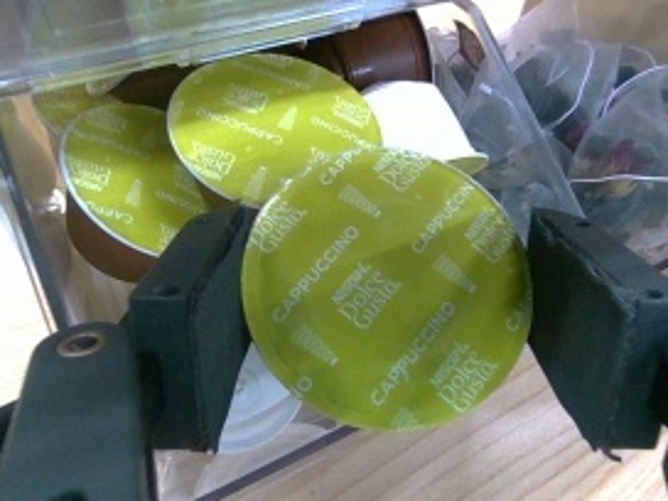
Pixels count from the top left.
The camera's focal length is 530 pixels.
From the viewpoint of this photo, the green-lidded cappuccino capsule at (386,283) is 8.7 centimeters away.
Of the point at (386,163) and the point at (661,214), the shallower in depth is the point at (386,163).
The point at (8,308) lies at roughly 21.9 centimeters from the camera.
